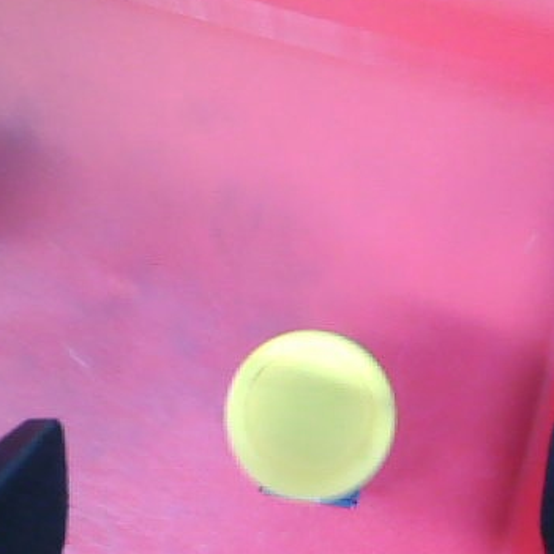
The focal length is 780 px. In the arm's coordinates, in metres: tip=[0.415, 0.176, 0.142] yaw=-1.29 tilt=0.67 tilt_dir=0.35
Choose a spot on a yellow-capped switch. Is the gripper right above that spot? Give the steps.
Yellow-capped switch: pixel (310, 414)
Going straight down, the gripper lands at: (319, 489)
Offset right in the picture ≈ -0.002 m
Offset up in the picture ≈ 0.017 m
Picture right, in the arm's axes = (cos(yaw), sin(yaw)) = (cos(-1.29), sin(-1.29)) = (0.277, -0.961)
Picture up, in the arm's axes = (-sin(yaw), cos(yaw)) = (0.961, 0.277)
Move = offset right × picture right + offset up × picture up = -0.002 × (0.277, -0.961) + 0.017 × (0.961, 0.277) = (0.016, 0.007) m
Target = tip + move = (0.415, 0.176) + (0.016, 0.007) = (0.431, 0.183) m
Length of the move = √(0.016² + 0.007²) = 0.017 m
Lined up (within 0.02 m)? 0.017 < 0.02, so yes
